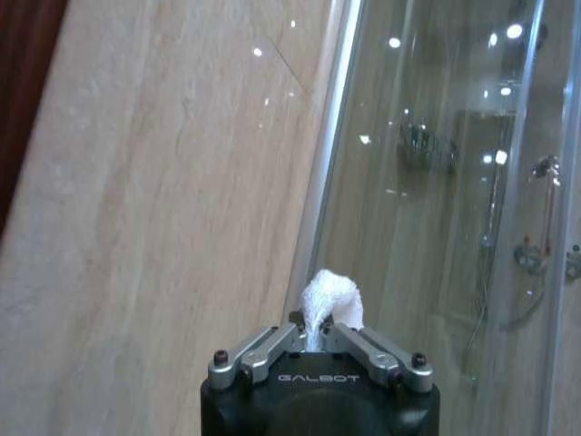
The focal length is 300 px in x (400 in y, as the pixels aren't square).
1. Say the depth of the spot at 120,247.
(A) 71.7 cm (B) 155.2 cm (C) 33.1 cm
(C)
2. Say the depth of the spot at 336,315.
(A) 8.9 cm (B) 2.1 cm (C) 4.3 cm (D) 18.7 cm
(D)
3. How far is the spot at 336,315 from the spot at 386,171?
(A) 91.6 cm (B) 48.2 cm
(B)
